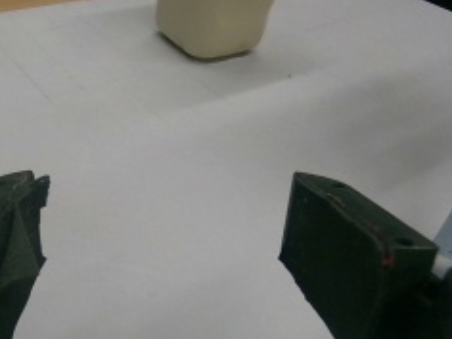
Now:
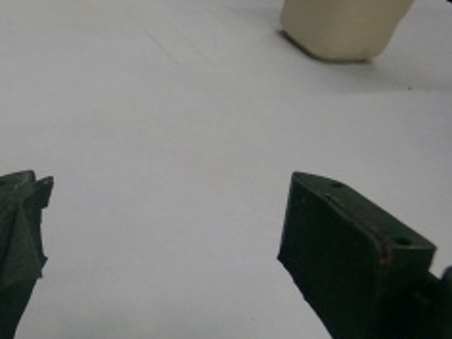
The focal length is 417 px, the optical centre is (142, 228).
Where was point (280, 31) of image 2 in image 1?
[158, 33]
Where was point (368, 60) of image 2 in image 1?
[248, 50]
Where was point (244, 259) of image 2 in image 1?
[110, 324]
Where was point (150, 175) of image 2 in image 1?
hidden
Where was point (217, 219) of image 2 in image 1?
[84, 282]
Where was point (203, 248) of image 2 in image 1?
[69, 320]
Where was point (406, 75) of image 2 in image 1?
[288, 60]
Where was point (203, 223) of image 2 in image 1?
[70, 290]
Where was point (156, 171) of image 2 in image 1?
hidden
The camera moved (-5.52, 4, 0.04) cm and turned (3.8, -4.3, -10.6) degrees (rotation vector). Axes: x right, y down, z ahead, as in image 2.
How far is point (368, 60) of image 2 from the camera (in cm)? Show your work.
Match in image 1: (248, 50)
Lens distortion: small
With the camera's turn undone = (248, 50) rotated by (-3.8, 4.3, 10.6) degrees = (308, 103)
Disparity in x = 308 - 368 = -60 px
Pixels from centre = 308 - 142 = 166 px
Depth = (focal length * move right - pixels from centre * move ahead) / disparity = (417 * (-5.52) - 166 * 0.04) / (-60) = (-2301.84 - 6.64) / (-60) = -2308.48 / (-60) = 38.5 cm
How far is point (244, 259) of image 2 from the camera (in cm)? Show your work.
Match in image 1: (110, 324)
Lens distortion: small
With the camera's turn undone = (110, 324) rotated by (-3.8, 4.3, 10.6) degrees = (121, 348)
Disparity in x = 121 - 244 = -123 px
Pixels from centre = 121 - 142 = -21 px
Depth = (focal length * move right - pixels from centre * move ahead) / disparity = (417 * (-5.52) - (-21) * 0.04) / (-123) = (-2301.84 - (-0.84)) / (-123) = -2301 / (-123) = 18.7 cm
